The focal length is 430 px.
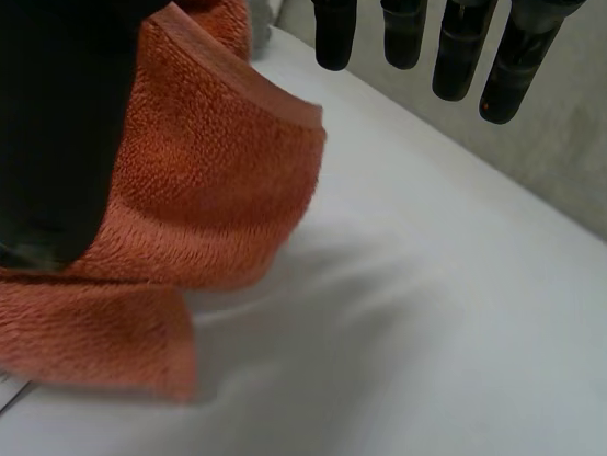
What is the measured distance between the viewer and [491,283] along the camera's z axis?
0.308 meters

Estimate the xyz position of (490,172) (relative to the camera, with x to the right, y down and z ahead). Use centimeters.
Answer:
(25.4, -7.5, 57.6)

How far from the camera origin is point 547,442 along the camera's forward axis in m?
0.203

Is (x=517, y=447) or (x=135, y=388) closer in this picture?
(x=135, y=388)

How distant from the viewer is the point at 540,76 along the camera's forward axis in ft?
1.831

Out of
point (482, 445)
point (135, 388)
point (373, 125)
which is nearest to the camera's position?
point (135, 388)

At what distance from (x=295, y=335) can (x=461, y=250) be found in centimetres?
18.9

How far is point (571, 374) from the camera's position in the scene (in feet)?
0.838

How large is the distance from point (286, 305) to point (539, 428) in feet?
0.454

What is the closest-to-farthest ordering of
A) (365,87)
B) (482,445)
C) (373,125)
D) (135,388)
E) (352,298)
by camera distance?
(135,388) → (482,445) → (352,298) → (373,125) → (365,87)

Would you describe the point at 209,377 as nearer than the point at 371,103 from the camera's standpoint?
Yes

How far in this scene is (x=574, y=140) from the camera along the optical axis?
543 mm

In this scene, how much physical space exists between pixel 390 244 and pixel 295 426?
16.0 cm

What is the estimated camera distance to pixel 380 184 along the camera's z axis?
375 mm

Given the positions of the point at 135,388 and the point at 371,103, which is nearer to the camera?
the point at 135,388

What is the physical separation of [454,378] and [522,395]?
4.2 centimetres

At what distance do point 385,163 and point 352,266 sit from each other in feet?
0.646

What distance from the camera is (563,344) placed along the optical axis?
0.279m

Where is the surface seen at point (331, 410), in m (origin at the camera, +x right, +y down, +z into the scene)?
(0.011, 0.073, 0.174)

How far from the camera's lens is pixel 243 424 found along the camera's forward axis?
0.156 m

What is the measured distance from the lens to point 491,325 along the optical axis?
265 millimetres

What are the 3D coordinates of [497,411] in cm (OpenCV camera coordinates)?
(9.4, 8.9, 20.6)

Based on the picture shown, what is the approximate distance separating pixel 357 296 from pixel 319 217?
71 millimetres
